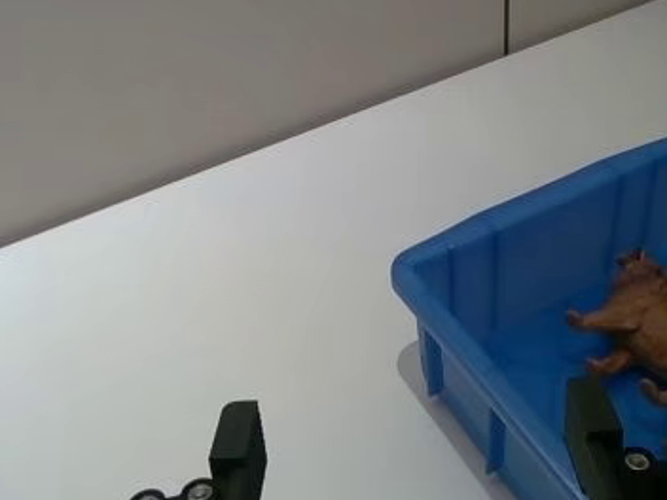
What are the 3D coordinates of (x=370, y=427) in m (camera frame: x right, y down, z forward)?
(0.017, 0.080, 0.351)

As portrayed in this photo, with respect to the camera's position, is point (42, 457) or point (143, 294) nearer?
point (42, 457)

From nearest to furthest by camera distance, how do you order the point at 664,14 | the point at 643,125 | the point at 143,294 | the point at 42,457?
the point at 42,457 → the point at 143,294 → the point at 643,125 → the point at 664,14

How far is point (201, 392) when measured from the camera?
0.376 meters

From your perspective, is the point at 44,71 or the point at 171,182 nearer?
the point at 44,71

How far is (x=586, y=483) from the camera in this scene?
17.0 centimetres

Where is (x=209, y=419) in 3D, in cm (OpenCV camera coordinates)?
(-5.7, 7.8, 36.4)

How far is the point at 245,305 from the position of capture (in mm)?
415

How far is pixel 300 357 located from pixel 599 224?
163 millimetres

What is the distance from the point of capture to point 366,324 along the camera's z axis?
0.397 m

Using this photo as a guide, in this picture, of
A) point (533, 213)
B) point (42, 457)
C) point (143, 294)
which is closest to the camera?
point (533, 213)

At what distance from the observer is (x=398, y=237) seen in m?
0.442

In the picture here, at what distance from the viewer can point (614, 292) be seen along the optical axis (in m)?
0.347

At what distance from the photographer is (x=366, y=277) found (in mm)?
421

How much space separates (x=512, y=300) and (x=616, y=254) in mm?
68

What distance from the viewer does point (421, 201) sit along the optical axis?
1.528ft

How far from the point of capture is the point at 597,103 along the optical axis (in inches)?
20.59

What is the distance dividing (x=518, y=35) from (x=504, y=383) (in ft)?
1.322

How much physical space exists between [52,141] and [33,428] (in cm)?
17.6

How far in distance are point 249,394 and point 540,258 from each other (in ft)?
0.507

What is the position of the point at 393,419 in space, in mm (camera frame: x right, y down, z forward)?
(28, 77, 352)

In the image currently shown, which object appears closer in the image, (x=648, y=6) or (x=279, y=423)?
(x=279, y=423)

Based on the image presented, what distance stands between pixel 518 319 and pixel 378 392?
79mm
